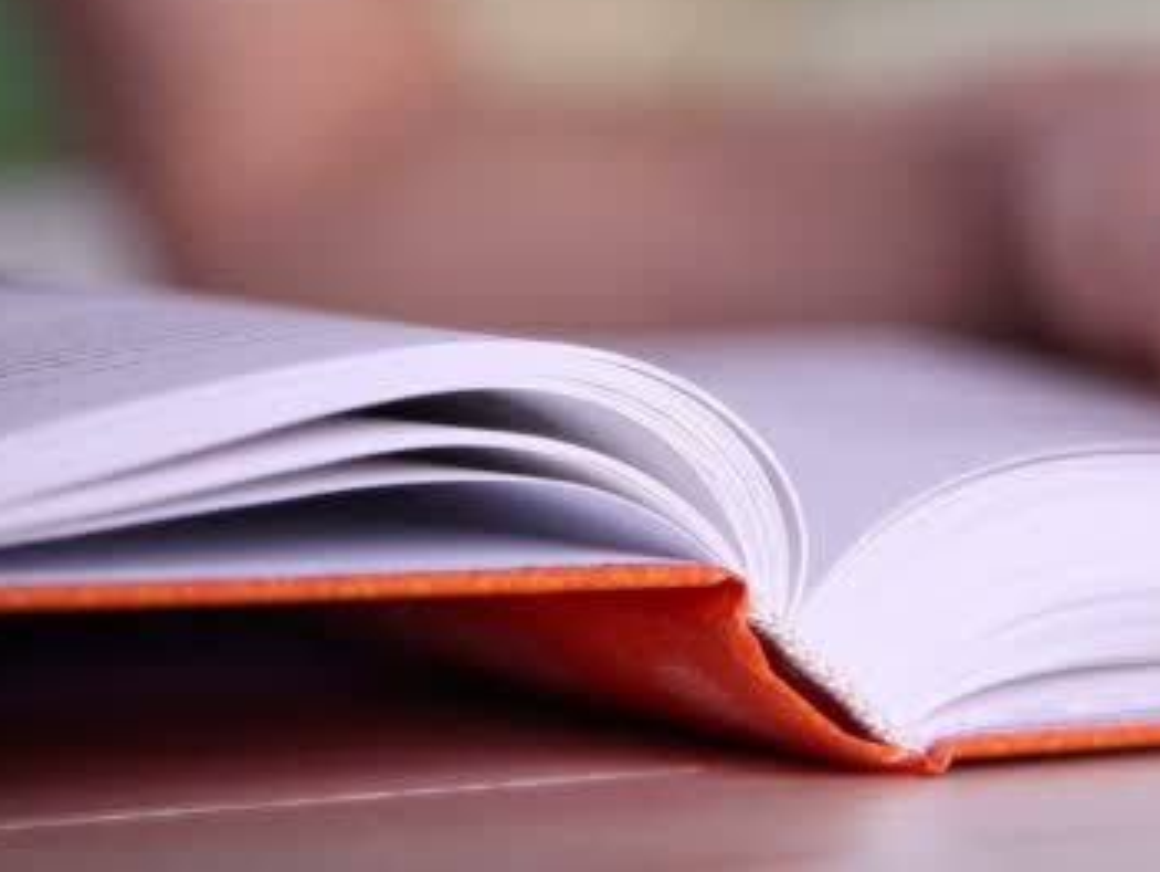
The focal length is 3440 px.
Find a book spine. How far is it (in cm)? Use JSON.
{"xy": [826, 684], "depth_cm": 40.9}
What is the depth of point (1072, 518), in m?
0.43
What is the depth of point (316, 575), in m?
0.39
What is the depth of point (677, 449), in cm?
40.6
